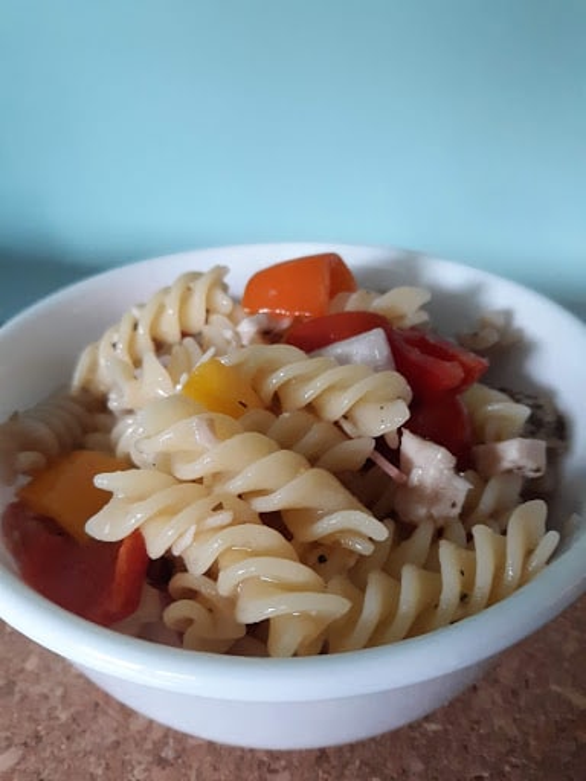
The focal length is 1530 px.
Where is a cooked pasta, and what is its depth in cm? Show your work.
Pixel: (263, 478)
Endpoints: (159, 432), (385, 536)
Apparent size = √((385 - 159)² + (536 - 432)²) = 249 px
Physical size ≈ 4.9 cm
Distance from the camera = focal length · physical size / apparent size = 1530 · 4.9 / 249 = 30.1 cm
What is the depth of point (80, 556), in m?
0.32
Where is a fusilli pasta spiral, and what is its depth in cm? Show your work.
Pixel: (325, 388)
Endpoints: (225, 357), (408, 412)
Apparent size = √((408 - 225)² + (412 - 357)²) = 191 px
Physical size ≈ 4.0 cm
Distance from the camera = focal length · physical size / apparent size = 1530 · 4.0 / 191 = 32.0 cm
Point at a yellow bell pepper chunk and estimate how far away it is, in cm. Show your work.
Pixel: (70, 490)
Endpoints: (38, 513), (116, 458)
Apparent size = √((116 - 38)² + (513 - 458)²) = 95 px
Physical size ≈ 2.0 cm
Distance from the camera = focal length · physical size / apparent size = 1530 · 2.0 / 95 = 32.2 cm
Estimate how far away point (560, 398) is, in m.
0.35
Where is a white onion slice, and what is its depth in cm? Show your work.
Pixel: (362, 350)
Endpoints: (313, 351), (391, 353)
Apparent size = √((391 - 313)² + (353 - 351)²) = 78 px
Physical size ≈ 1.7 cm
Distance from the camera = focal length · physical size / apparent size = 1530 · 1.7 / 78 = 33.3 cm
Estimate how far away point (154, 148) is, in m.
0.44
